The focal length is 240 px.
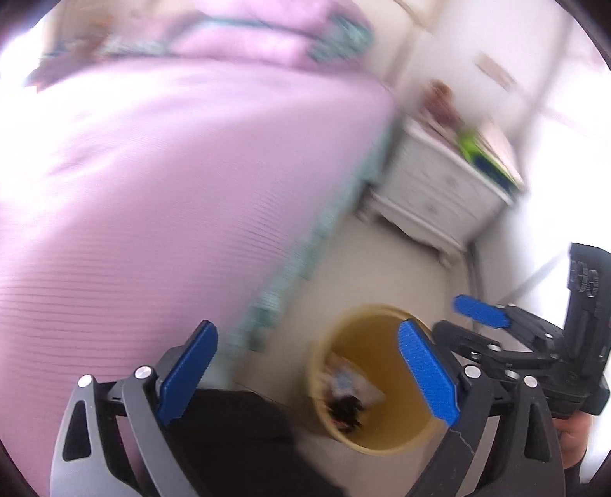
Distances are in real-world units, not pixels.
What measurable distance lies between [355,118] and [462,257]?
0.82 meters

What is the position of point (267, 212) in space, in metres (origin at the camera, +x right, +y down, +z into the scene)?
(-0.032, -0.030, 0.200)

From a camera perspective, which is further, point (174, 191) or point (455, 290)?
point (455, 290)

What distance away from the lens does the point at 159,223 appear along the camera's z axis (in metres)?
0.13

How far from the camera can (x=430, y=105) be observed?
2.568 ft

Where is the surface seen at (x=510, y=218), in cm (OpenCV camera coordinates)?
(80.4, -12.8, 67.2)

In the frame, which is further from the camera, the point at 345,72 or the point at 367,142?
the point at 345,72

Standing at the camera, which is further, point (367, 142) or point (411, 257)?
point (411, 257)

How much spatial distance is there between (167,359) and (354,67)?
3.527 ft

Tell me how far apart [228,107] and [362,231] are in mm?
810

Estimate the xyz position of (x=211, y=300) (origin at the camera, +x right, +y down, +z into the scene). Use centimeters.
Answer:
(-6.2, 3.4, 14.6)

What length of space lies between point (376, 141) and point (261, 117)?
46.9 cm

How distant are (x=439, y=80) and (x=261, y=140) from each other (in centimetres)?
97.6

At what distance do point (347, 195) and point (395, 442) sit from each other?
606mm

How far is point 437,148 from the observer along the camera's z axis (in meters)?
0.69

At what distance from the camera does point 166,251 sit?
0.422 feet

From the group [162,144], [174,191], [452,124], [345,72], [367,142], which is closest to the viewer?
[174,191]

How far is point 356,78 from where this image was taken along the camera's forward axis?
2.137ft

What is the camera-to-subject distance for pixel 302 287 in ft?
2.42

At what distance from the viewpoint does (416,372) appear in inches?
3.29

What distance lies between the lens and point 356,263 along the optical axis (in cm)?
85.9

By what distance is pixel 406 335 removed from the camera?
0.10 meters

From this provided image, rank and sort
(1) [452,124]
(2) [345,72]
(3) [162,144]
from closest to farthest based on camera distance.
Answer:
1. (3) [162,144]
2. (2) [345,72]
3. (1) [452,124]
